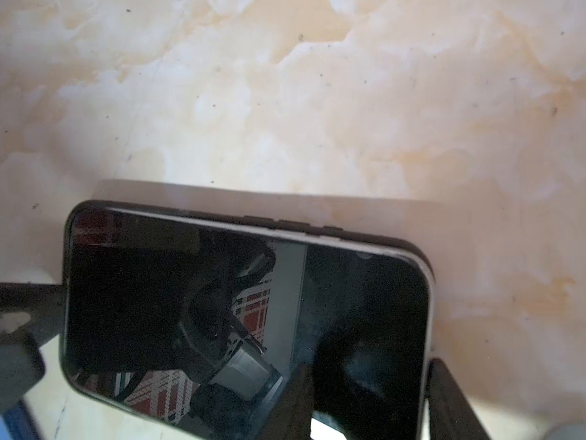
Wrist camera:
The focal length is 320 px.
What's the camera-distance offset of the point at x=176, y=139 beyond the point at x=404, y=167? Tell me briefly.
Approximately 40 mm.
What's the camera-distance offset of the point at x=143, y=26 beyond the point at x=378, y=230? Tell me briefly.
Approximately 38 mm.
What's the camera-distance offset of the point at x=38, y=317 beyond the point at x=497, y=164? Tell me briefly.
Approximately 74 mm.
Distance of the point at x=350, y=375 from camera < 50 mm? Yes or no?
no
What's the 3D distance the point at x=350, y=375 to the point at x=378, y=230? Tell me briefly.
About 43 mm.
